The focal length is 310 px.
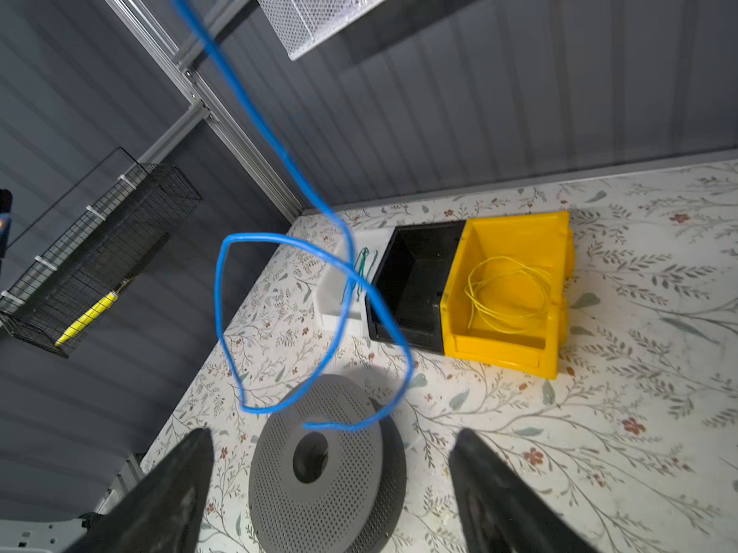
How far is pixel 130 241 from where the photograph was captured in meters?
0.571

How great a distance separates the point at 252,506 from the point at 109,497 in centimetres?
51.0

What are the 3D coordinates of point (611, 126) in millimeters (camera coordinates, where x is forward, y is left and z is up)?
(487, -343, 202)

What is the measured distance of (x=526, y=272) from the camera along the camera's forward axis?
45.3cm

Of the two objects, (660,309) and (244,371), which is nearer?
(660,309)

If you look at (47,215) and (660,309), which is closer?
(660,309)

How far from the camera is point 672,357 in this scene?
0.344 m

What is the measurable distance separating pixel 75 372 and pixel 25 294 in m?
0.178

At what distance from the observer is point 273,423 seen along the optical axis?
442 millimetres

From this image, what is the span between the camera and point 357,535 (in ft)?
1.026

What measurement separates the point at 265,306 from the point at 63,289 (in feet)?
1.313

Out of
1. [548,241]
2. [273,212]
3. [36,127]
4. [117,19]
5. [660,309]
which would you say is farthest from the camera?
[273,212]

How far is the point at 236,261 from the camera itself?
2.782 feet

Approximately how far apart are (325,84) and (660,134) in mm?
528

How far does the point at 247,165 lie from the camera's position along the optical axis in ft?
2.775

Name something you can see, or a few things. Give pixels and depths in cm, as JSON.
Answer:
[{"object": "dark grey perforated spool", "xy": [326, 478], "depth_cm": 35.9}]

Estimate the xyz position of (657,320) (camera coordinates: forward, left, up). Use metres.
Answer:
(0.367, -0.298, -0.043)

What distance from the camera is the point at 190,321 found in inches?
29.80
